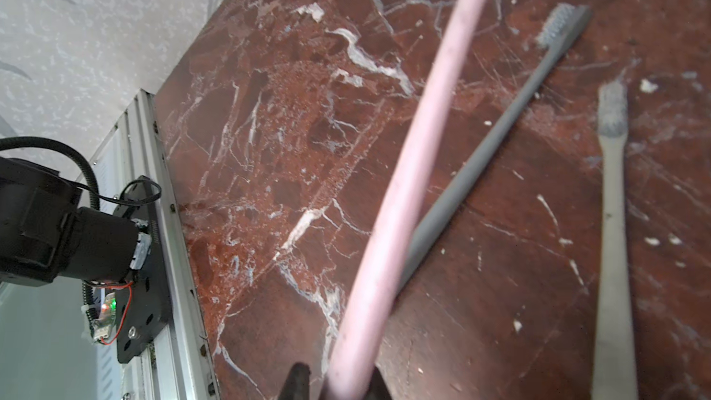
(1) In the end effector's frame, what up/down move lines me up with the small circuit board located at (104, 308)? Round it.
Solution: It's 16cm down.
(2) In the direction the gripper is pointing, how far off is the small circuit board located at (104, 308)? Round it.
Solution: Approximately 19cm.
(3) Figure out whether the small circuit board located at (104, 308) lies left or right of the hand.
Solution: That's left.
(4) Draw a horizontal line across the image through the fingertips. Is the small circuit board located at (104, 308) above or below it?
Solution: The small circuit board located at (104, 308) appears above the fingertips in the image.
